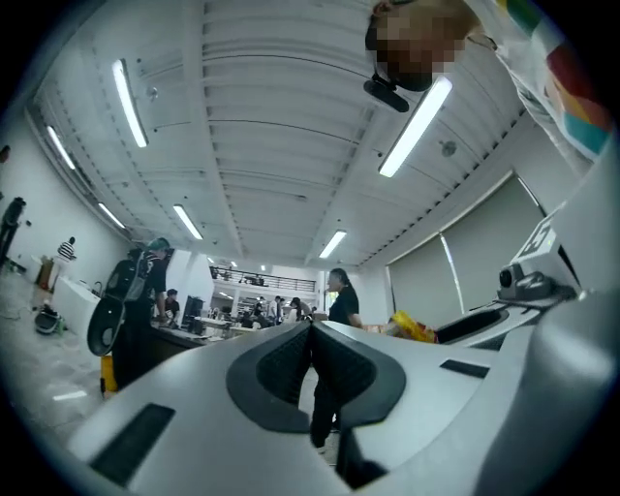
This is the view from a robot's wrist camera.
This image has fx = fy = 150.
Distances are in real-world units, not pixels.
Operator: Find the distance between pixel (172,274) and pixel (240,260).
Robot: 2.056 meters
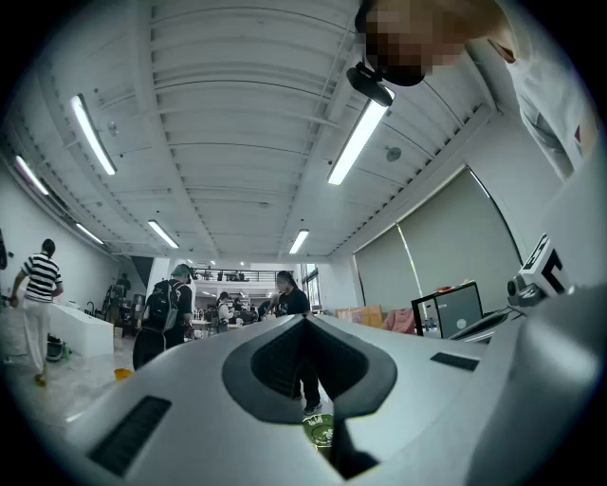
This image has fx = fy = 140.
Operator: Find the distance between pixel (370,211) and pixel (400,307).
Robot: 2.238 meters
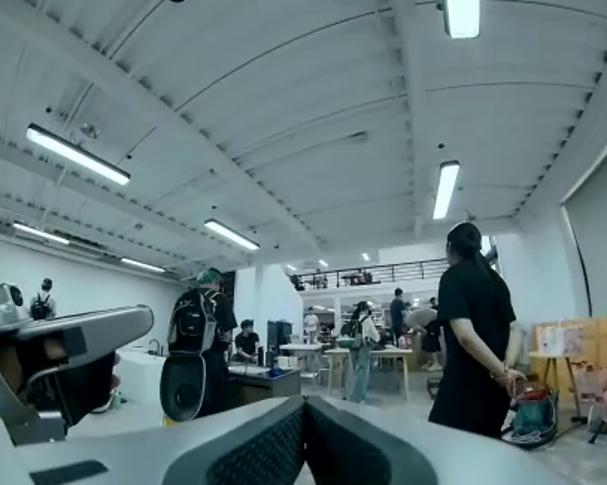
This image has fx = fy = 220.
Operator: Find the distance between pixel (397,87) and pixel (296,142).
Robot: 1.074 meters
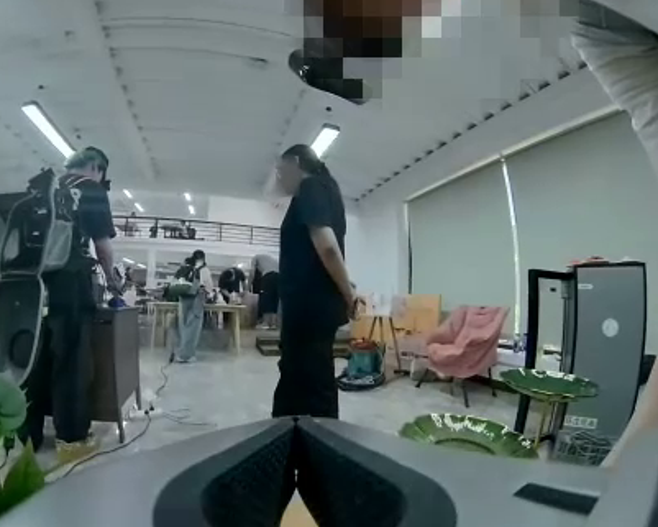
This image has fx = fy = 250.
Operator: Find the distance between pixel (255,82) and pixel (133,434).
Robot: 3.037 meters
